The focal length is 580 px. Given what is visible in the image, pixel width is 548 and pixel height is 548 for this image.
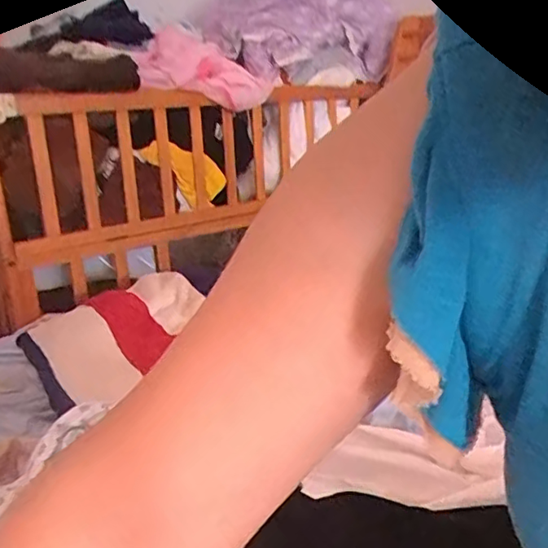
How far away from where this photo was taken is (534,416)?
233mm

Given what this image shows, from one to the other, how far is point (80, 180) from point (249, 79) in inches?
19.29

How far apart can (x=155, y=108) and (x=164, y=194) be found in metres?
0.189

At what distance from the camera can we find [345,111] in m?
1.630

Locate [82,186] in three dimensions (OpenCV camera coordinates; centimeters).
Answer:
(-40.6, -18.7, 123.7)

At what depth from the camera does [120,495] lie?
0.904ft

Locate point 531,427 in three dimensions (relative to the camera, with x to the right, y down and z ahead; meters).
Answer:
(0.106, 0.063, 0.237)

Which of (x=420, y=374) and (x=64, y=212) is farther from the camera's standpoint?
(x=64, y=212)

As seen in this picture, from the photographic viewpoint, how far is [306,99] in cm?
157.1

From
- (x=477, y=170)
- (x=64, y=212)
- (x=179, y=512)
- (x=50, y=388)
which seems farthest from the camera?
(x=64, y=212)

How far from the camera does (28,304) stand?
1.266 metres

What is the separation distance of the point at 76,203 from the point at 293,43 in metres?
0.755

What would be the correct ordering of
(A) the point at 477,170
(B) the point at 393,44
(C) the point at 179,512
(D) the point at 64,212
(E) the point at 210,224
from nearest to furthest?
1. (A) the point at 477,170
2. (C) the point at 179,512
3. (D) the point at 64,212
4. (E) the point at 210,224
5. (B) the point at 393,44

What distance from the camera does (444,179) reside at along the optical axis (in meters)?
0.207

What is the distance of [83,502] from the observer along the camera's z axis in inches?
11.04

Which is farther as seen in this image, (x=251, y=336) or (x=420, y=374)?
(x=251, y=336)

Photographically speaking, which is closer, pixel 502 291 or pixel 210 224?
pixel 502 291

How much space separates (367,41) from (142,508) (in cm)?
164.1

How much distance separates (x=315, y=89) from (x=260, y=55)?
0.570 feet

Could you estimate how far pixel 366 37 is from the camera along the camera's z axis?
1671 mm

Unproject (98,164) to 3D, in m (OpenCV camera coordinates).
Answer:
(-0.370, -0.232, 1.232)

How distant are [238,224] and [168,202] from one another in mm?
193

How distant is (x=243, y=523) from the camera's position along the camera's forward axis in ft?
0.932
